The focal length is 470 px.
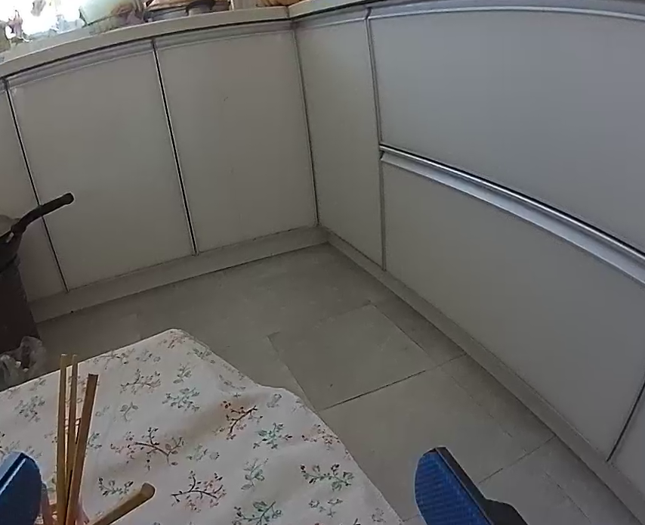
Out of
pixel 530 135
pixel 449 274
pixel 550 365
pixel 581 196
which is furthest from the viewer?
pixel 449 274

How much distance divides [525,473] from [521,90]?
622 mm

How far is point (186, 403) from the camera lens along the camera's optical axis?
1.710 feet

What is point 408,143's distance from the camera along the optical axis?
96.2 cm

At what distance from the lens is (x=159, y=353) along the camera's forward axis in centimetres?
61.8

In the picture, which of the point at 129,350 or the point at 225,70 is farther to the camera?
the point at 225,70

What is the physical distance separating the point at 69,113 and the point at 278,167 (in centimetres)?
62.5

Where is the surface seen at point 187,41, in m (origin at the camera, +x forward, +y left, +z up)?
(1.132, 0.334, 0.614)

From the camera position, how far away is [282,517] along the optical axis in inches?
15.25

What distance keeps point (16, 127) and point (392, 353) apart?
1108mm

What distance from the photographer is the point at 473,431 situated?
810 mm

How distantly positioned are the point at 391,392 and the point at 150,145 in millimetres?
889

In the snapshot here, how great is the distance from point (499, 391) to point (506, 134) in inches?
20.16

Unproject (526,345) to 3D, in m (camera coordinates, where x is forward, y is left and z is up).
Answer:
(0.774, -0.373, -0.134)

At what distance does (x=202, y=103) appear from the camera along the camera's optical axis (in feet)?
3.986

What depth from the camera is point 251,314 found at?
1.223 metres

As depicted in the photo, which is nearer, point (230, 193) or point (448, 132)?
point (448, 132)

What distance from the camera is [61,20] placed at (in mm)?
1401

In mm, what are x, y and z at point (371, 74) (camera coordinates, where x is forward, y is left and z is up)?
(993, -125, 424)

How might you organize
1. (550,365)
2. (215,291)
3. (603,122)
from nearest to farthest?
(603,122)
(550,365)
(215,291)

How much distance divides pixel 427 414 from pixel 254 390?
441 mm

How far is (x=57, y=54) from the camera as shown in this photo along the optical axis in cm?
98.4

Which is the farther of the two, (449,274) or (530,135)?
(449,274)
